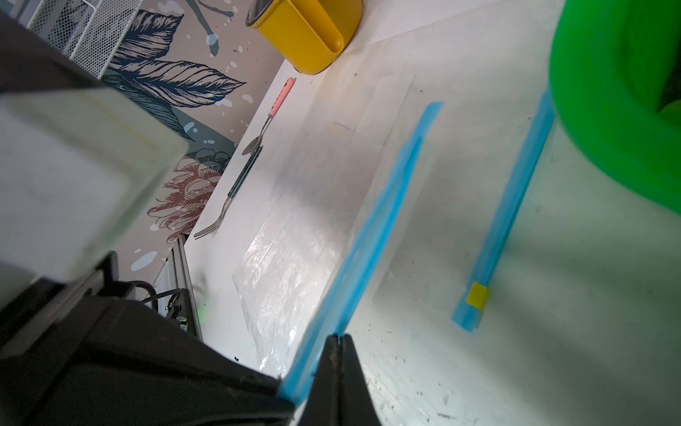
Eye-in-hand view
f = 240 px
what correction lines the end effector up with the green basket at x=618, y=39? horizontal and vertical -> 9.5 cm to the right, 10.0 cm up
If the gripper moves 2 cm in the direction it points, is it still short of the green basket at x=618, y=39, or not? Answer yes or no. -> Yes
